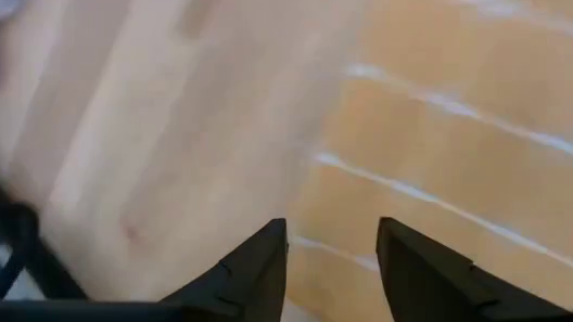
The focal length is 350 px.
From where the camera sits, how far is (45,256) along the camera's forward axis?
20.8cm

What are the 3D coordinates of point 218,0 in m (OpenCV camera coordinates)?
(-0.029, -0.069, 0.153)

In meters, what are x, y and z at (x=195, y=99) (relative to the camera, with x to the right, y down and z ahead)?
(-0.042, -0.028, 0.163)

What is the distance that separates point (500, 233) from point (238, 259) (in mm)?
92

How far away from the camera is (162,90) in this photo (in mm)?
170

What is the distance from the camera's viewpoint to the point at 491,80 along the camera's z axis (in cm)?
11.3

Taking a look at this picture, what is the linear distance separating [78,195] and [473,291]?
0.211 m

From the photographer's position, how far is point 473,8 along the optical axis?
0.373 ft

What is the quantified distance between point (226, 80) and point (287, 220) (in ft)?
0.217

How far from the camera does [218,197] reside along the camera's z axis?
16.3 centimetres

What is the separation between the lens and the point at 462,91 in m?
0.117

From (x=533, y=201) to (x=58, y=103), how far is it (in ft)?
0.770

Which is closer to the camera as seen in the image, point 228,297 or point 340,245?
point 228,297

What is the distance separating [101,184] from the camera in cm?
19.5

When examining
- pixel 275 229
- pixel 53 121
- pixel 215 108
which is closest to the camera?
pixel 275 229

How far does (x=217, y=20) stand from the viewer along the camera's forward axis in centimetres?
15.4

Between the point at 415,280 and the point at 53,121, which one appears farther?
the point at 53,121

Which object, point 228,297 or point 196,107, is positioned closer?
point 228,297

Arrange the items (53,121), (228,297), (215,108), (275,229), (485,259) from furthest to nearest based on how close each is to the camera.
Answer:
1. (53,121)
2. (215,108)
3. (485,259)
4. (275,229)
5. (228,297)

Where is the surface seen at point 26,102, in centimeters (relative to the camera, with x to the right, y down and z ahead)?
(-15.8, -3.6, 21.4)

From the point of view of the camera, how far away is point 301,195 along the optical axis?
145 mm

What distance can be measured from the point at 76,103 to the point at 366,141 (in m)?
0.162

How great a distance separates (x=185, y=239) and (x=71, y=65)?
116 millimetres
